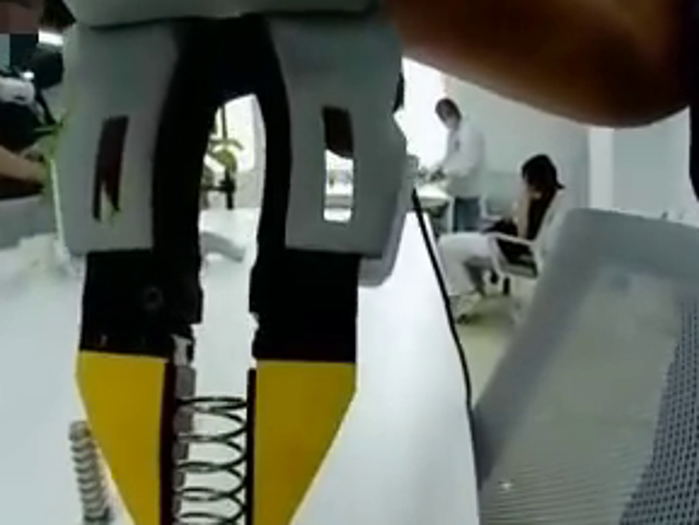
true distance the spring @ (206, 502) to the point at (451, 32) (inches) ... 9.2
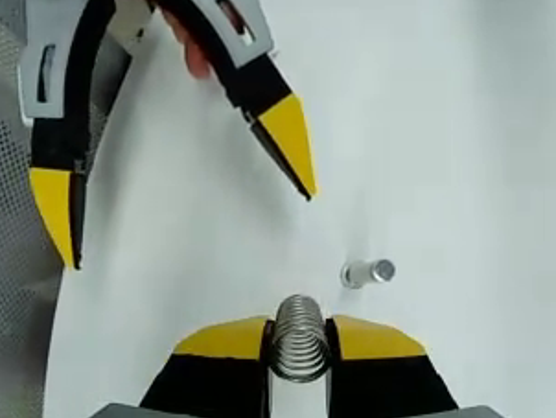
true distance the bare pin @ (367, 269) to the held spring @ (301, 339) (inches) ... 3.6
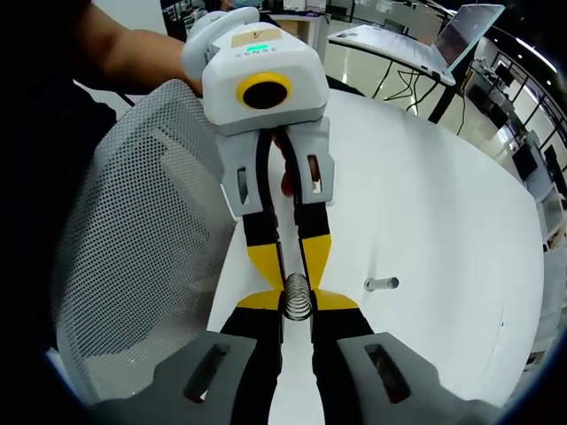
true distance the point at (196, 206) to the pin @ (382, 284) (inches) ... 9.4
